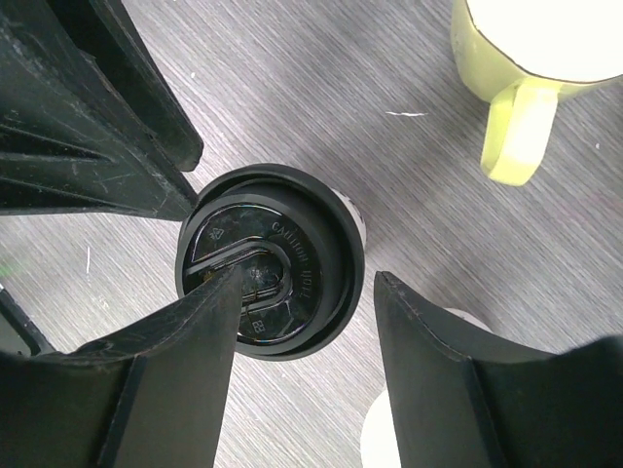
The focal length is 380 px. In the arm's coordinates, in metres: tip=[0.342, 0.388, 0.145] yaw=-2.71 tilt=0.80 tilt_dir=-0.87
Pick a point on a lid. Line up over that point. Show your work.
Lid: pixel (307, 276)
Going straight down, the gripper lands at: (306, 279)
Offset right in the picture ≈ 0.000 m
Offset up in the picture ≈ 0.001 m
Picture right, in the arm's axes = (cos(yaw), sin(yaw)) = (cos(-2.71), sin(-2.71)) = (-0.908, -0.418)
Picture up, in the arm's axes = (-sin(yaw), cos(yaw)) = (0.418, -0.908)
Move = offset right × picture right + offset up × picture up = 0.000 × (-0.908, -0.418) + 0.001 × (0.418, -0.908) = (0.000, -0.001) m
Goal = tip + move = (0.342, 0.388) + (0.000, -0.001) = (0.342, 0.387) m
Distance to move = √(0.000² + (-0.001)²) = 0.001 m
Lined up before the move (within 0.02 m)? 0.001 < 0.02, so yes
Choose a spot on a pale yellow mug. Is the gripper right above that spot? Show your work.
Pale yellow mug: pixel (545, 49)
Going straight down, the gripper lands at: (306, 279)
Offset right in the picture ≈ 0.081 m
Offset up in the picture ≈ 0.083 m
Picture right, in the arm's axes = (cos(yaw), sin(yaw)) = (cos(-2.71), sin(-2.71)) = (-0.908, -0.418)
Picture up, in the arm's axes = (-sin(yaw), cos(yaw)) = (0.418, -0.908)
Move = offset right × picture right + offset up × picture up = 0.081 × (-0.908, -0.418) + 0.083 × (0.418, -0.908) = (-0.039, -0.109) m
Goal = tip + move = (0.342, 0.388) + (-0.039, -0.109) = (0.303, 0.279) m
Distance to move = √((-0.039)² + (-0.109)²) = 0.116 m
Lined up (within 0.02 m)? 0.116 ≥ 0.02, so no
